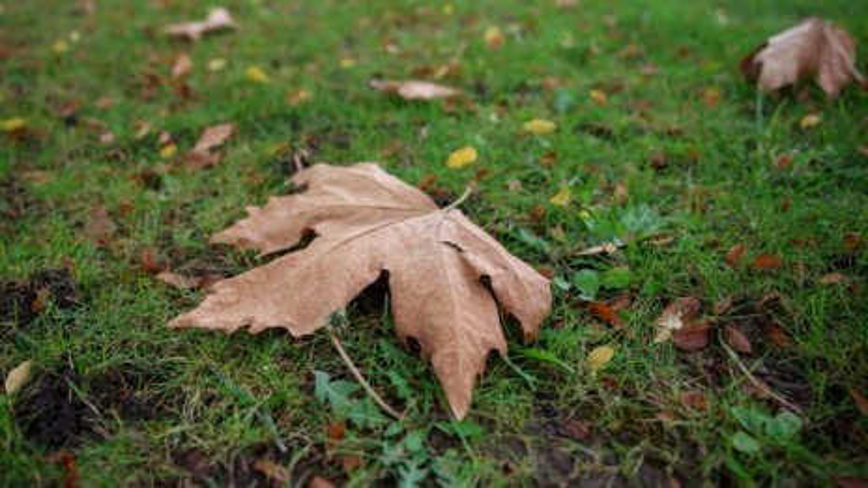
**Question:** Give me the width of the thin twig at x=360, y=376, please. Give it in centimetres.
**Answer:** 0.3cm.

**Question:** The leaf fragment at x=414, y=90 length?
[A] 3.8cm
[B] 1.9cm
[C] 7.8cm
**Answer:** C

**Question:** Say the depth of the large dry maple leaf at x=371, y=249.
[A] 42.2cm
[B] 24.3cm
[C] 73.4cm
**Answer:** A

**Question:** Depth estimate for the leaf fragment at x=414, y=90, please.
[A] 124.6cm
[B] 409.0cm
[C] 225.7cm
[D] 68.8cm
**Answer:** D

